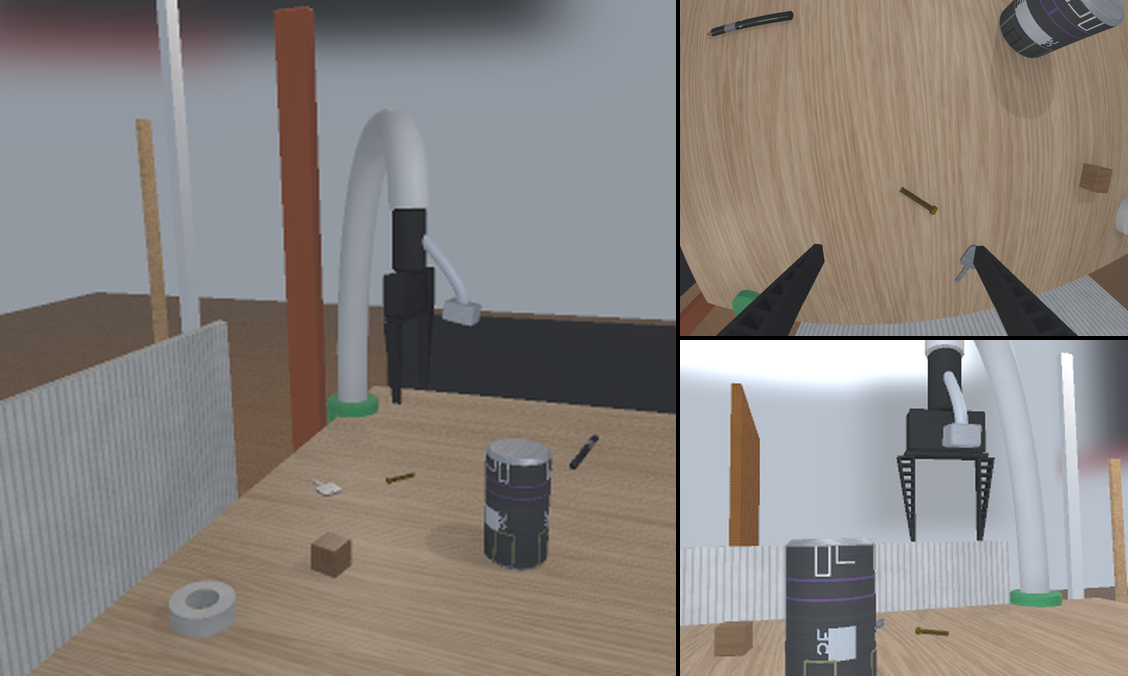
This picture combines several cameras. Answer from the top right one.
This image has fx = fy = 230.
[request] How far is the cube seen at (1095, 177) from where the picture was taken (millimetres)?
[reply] Roughly 202 mm
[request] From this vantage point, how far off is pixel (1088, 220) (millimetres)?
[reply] Roughly 243 mm
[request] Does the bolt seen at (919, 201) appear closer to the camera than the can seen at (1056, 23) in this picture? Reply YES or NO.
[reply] NO
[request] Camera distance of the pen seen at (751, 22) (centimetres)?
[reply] Roughly 17.7 cm
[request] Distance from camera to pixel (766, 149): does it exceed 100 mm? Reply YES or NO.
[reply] YES
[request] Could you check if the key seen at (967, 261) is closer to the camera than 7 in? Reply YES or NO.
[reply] NO
